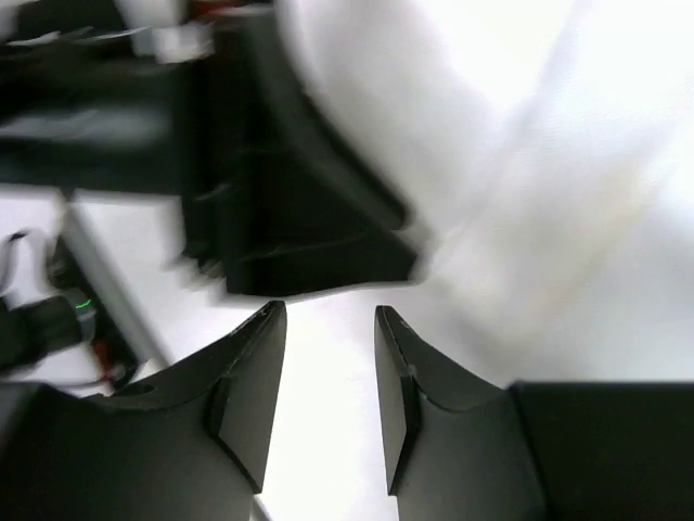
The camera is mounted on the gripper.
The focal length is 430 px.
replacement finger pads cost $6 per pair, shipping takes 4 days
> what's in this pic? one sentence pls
A wrist-camera view of dark gripper fingers in front of a white surface, with another black gripper or arm reaching in beside soft-looking pale material.
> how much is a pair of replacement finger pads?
A pair of replacement finger pads costs $6.
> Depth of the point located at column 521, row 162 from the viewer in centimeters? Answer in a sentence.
I'd estimate 19.7 cm.
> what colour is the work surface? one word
White
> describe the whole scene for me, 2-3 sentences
Two dark gripper fingers stick up from the bottom edge over a bright white surface. Another black gripper or arm comes in from the upper left, next to blurry, pale, fabric-like material that fills the upper right. At the left edge there's some dark hardware with a cable and a small green light.
